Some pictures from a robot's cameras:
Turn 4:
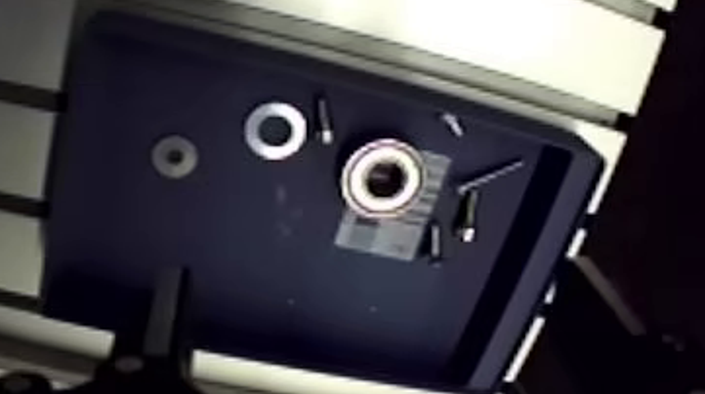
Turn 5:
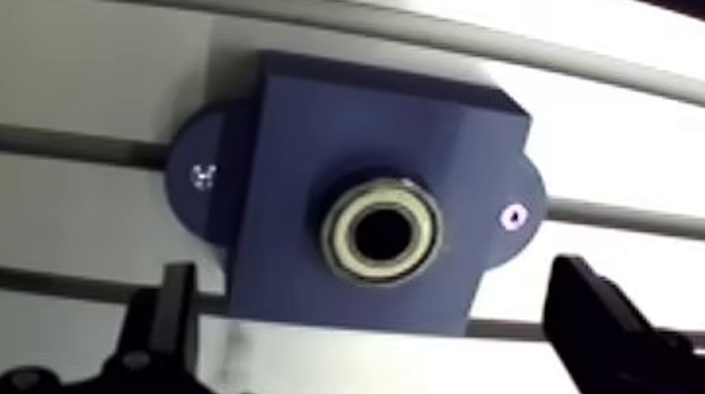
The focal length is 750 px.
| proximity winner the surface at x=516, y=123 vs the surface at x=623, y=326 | surface at x=623, y=326 |
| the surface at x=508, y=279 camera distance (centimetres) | 25.8 |
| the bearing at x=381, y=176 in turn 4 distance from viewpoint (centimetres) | 30.7 |
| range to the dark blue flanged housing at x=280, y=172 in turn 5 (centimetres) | 19.7 |
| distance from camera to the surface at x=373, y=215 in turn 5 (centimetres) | 20.6 |
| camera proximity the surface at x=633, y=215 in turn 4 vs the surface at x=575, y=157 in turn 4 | surface at x=575, y=157 in turn 4 |
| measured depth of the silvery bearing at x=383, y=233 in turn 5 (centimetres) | 20.7 |
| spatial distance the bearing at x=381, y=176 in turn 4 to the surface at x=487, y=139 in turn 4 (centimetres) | 4.7 |
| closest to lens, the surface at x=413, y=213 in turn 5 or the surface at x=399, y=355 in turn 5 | surface at x=413, y=213 in turn 5 |
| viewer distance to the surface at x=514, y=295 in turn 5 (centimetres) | 26.2 |
